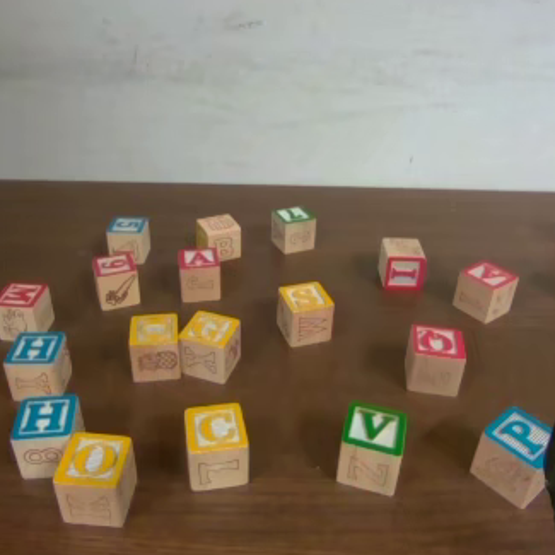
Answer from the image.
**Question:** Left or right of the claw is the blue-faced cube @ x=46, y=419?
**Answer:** left

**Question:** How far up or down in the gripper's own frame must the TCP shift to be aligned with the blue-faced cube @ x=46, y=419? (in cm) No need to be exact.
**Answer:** 13 down

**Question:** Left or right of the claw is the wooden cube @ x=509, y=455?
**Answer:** right

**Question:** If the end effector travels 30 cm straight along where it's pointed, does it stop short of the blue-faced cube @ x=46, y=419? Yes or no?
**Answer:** No.

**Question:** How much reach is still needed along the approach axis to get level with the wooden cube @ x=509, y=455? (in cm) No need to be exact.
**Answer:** 13

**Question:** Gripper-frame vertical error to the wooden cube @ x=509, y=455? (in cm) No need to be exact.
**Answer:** 13 down

